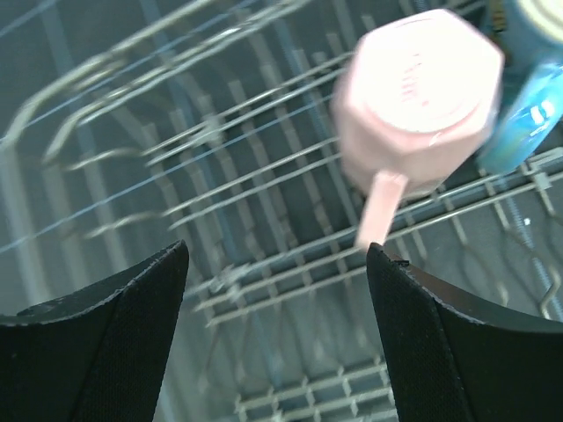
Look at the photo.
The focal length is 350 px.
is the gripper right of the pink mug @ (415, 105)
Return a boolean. false
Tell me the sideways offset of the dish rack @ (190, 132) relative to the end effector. From here, 3.0 in to the left.
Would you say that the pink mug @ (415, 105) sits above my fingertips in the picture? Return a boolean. True.
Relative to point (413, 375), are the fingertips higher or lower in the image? The fingertips are higher in the image.
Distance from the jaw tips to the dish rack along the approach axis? Close to 6.1 in.
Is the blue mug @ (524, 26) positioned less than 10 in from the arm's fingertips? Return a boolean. true
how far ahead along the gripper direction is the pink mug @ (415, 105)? Roughly 1.5 in.
